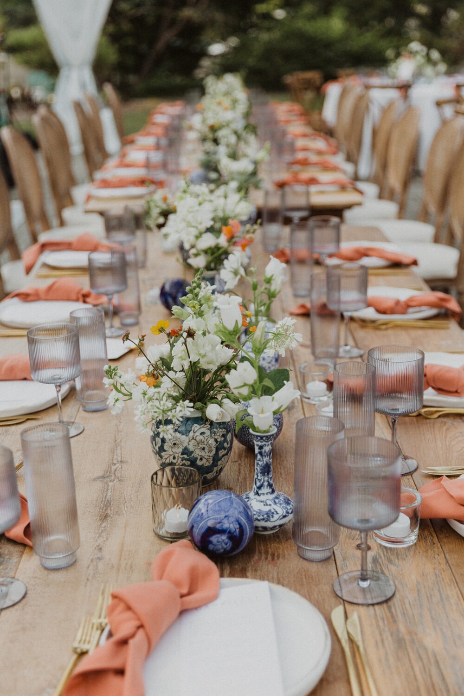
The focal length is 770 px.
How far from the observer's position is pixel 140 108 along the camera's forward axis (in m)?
14.3

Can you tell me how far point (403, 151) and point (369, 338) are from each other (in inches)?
91.3

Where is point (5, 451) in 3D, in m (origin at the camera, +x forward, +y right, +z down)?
(0.96, -0.28, 0.13)

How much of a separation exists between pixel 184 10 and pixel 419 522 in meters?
15.1

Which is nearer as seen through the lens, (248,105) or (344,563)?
(344,563)

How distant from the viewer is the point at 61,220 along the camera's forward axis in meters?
4.04

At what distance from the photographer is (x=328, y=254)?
234 centimetres

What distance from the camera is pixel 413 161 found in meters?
3.85

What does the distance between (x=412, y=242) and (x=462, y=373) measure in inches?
81.7

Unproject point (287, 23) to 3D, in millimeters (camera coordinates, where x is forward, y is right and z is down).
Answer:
(14805, 1076, -6237)

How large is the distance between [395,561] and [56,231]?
9.83 feet

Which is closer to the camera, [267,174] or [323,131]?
[267,174]

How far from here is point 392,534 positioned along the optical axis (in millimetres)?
1107

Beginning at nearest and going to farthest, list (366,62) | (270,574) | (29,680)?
(29,680) < (270,574) < (366,62)

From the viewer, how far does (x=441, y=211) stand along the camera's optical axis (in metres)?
3.40

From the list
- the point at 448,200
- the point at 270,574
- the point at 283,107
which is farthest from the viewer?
the point at 283,107

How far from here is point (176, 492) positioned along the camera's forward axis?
1106 millimetres

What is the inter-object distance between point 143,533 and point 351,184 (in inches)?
103

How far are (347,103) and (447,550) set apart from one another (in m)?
5.49

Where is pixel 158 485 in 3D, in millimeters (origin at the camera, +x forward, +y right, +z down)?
(1098, -104, 196)

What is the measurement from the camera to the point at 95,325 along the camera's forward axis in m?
1.55

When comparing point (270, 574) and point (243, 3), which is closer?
point (270, 574)

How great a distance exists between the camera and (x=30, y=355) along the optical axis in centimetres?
137
